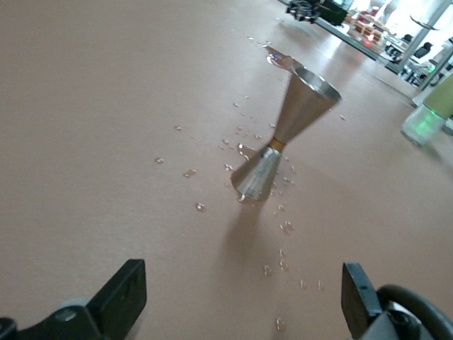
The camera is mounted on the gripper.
**Question:** Along the gripper's axis, how far is the jigger ahead of the jaws? Measure in mm. If it isn't there, say absent.
**Answer:** 126

